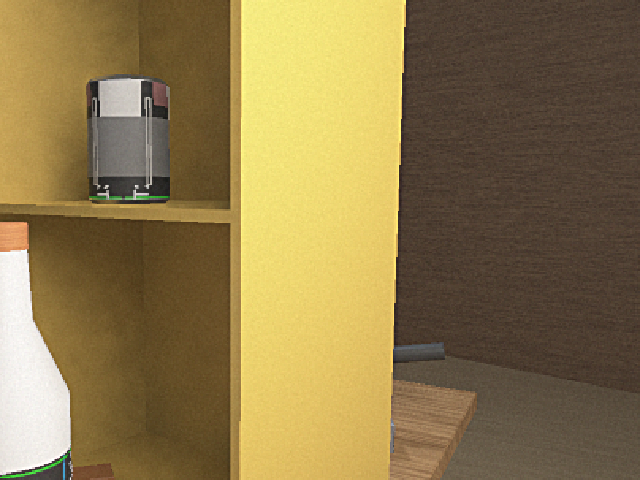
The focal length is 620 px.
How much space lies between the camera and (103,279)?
702mm

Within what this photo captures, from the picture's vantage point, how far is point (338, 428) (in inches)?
19.83

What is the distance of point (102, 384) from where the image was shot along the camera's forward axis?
707mm

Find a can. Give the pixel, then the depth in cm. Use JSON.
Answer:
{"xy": [127, 140], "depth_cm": 51.4}

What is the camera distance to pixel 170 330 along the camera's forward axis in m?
0.734

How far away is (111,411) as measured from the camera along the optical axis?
72.1 centimetres

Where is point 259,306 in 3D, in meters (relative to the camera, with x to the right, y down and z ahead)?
(-0.041, 0.044, 0.405)

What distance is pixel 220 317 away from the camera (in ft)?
2.259

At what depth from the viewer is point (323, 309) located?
47.4 centimetres

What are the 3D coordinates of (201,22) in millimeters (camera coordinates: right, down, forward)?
(-130, -237, 676)

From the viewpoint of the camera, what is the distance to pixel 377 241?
541 mm
